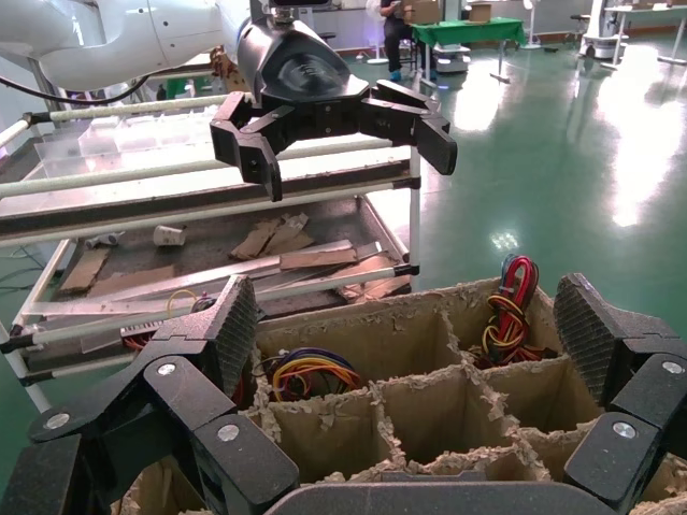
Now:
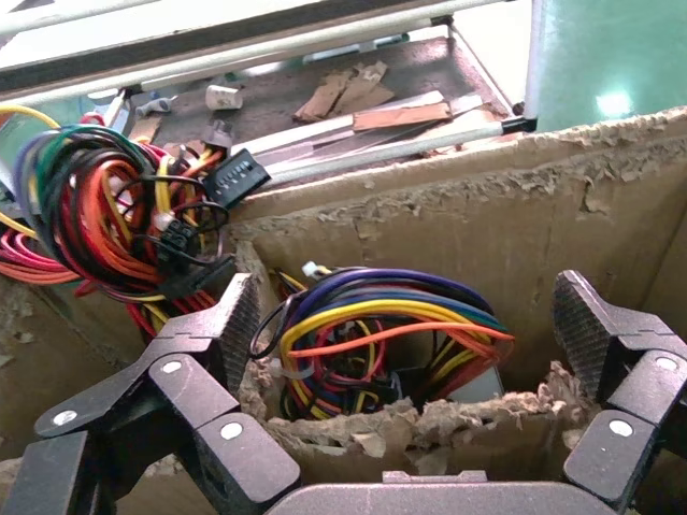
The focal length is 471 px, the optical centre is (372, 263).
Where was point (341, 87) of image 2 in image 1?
[270, 233]
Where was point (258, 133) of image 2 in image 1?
[198, 267]
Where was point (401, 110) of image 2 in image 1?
[319, 254]
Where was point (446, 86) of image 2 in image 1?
[354, 236]
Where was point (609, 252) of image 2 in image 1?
[410, 348]
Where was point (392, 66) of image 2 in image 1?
[312, 217]
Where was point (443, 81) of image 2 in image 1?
[352, 231]
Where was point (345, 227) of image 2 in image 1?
[295, 336]
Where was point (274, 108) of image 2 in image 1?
[213, 246]
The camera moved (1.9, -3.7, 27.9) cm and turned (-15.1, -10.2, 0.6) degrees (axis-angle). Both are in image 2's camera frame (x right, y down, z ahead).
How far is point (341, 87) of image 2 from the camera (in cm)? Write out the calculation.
Same point in image 1: (270, 233)
Lens distortion: small
Corrected for the turn = (270, 233) rotated by (15.1, 10.2, -0.6) degrees = (352, 106)
Disparity in y = 106 - 87 = 19 px
Pixels from centre = 106 - 263 = -157 px
Depth = (focal length × move down - pixels from centre × move ahead) / disparity = (471 × (-3.7) - (-157) × 27.9) / 19 = (-1742.7 - (-4380.3)) / 19 = 2637.6 / 19 = 138.8 cm
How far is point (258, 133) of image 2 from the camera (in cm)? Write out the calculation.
Same point in image 1: (198, 267)
Lens distortion: small
Corrected for the turn = (198, 267) rotated by (15.1, 10.2, -0.6) degrees = (284, 144)
Disparity in x = 284 - 258 = 26 px
Pixels from centre = 284 - 372 = -88 px
Depth = (focal length × move right - pixels from centre × move ahead) / disparity = (471 × 1.9 - (-88) × 27.9) / 26 = (894.9 - (-2455.2)) / 26 = 3350.1 / 26 = 128.8 cm
